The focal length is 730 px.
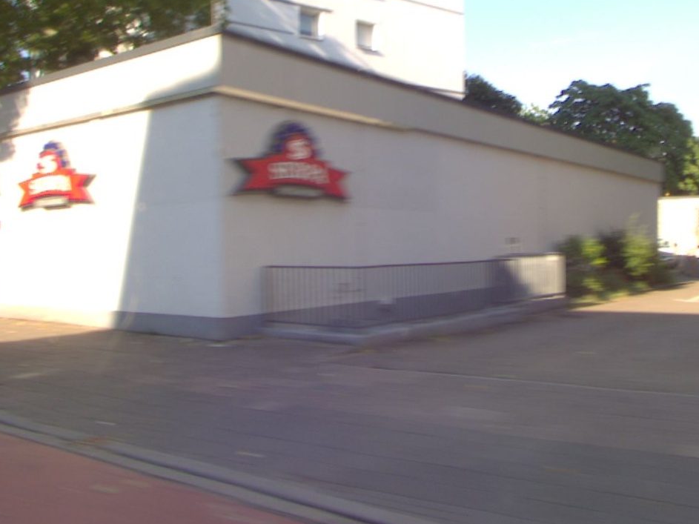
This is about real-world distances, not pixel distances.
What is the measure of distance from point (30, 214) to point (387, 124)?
7082 mm

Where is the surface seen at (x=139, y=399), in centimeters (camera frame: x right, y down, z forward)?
(-214, 135, 753)

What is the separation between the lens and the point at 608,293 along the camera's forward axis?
20148 millimetres

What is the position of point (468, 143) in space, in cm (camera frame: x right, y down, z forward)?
(269, -259, 1638)

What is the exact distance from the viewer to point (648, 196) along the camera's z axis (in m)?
26.8

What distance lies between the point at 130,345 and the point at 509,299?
23.2 feet

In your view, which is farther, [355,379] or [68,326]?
[68,326]

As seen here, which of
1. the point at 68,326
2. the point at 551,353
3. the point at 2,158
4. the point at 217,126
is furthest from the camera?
the point at 2,158

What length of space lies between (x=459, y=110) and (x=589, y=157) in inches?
305

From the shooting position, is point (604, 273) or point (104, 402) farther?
point (604, 273)

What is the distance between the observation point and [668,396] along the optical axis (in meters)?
6.79

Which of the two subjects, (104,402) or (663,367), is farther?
(663,367)

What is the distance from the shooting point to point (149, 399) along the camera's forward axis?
7581 mm

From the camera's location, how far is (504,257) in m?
14.7

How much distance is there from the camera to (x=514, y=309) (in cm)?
1404

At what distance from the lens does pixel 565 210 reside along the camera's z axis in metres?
20.7

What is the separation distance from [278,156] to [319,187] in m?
1.05

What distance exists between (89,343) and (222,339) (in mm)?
2052

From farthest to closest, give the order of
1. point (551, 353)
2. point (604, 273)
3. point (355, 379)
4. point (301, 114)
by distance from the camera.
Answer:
point (604, 273), point (301, 114), point (551, 353), point (355, 379)

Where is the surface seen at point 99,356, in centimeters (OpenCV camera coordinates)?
(-334, 122, 992)

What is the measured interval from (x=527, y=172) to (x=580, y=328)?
22.5ft

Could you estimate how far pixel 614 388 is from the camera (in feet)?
23.7

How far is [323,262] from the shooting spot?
1260 centimetres
